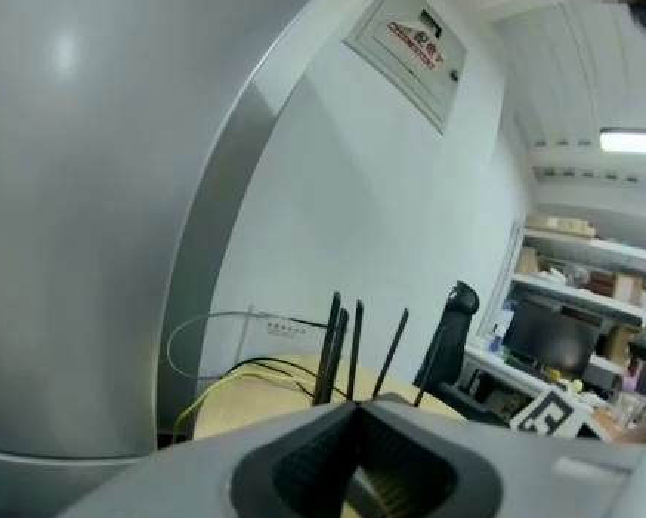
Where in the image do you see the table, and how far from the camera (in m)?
[252, 404], 0.304 m

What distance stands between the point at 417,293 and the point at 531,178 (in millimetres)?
2236

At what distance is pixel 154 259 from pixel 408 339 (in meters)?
0.87

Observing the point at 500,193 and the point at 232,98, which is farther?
the point at 500,193

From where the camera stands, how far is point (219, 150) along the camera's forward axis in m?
0.59

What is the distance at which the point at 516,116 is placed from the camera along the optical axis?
1433 millimetres

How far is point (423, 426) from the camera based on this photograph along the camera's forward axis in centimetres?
6.4

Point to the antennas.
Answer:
[337,348]

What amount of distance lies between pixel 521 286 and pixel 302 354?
6.841 ft

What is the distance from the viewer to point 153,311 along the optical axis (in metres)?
0.18

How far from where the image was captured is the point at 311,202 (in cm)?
55.9

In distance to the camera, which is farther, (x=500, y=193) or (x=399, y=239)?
(x=500, y=193)

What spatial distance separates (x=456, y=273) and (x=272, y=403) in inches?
35.07

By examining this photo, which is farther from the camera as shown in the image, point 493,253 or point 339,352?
point 493,253

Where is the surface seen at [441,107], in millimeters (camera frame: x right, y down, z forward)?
(413, -572, 689)

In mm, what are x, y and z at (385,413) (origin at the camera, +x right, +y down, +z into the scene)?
(26, 66, 79)

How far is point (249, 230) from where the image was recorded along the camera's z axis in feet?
1.66

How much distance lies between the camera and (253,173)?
1.613 feet

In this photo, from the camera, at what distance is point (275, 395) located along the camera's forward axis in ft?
1.14
